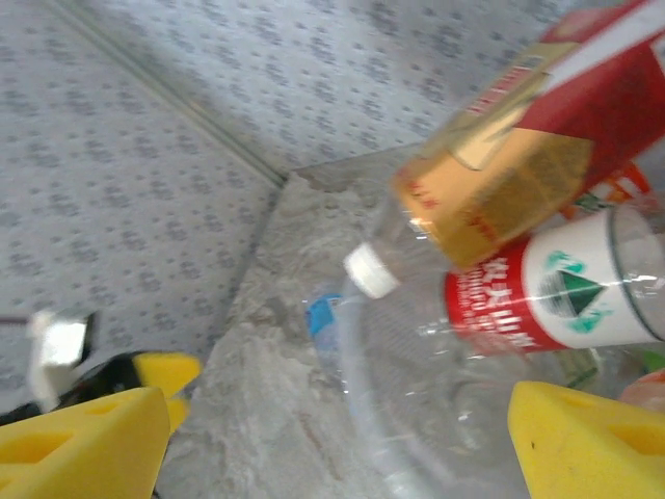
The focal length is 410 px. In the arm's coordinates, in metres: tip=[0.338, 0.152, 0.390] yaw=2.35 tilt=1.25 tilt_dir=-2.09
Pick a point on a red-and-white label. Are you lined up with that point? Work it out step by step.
Red-and-white label: at (551, 296)
Where the gripper would land if lowered straight down: (500, 473)
Gap right in the image ≈ 0.038 m
Gap up in the image ≈ 0.069 m
Image right, in the arm's axes = (cos(yaw), sin(yaw)) = (cos(2.35), sin(2.35)) = (-0.703, 0.711)
Image up, in the arm's axes = (-sin(yaw), cos(yaw)) = (-0.711, -0.703)
Move = gap right · image right + gap up · image up = 0.038 · (-0.703, 0.711) + 0.069 · (-0.711, -0.703) = (-0.076, -0.021) m
Goal = tip + move = (0.338, 0.152) + (-0.076, -0.021) = (0.262, 0.131) m
Distance to move = √((-0.076)² + (-0.021)²) = 0.079 m
Lined up (within 0.02 m)? 0.079 ≥ 0.02, so no
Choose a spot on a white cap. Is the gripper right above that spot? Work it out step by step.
White cap: at (371, 271)
Where the gripper would land if lowered straight down: (500, 473)
Gap right in the image ≈ -0.032 m
Gap up in the image ≈ 0.095 m
Image right, in the arm's axes = (cos(yaw), sin(yaw)) = (cos(2.35), sin(2.35)) = (-0.703, 0.711)
Image up, in the arm's axes = (-sin(yaw), cos(yaw)) = (-0.711, -0.703)
Move = gap right · image right + gap up · image up = -0.032 · (-0.703, 0.711) + 0.095 · (-0.711, -0.703) = (-0.045, -0.090) m
Goal = tip + move = (0.338, 0.152) + (-0.045, -0.090) = (0.293, 0.062) m
Distance to move = √((-0.045)² + (-0.090)²) = 0.101 m
Lined up (within 0.02 m)? 0.101 ≥ 0.02, so no
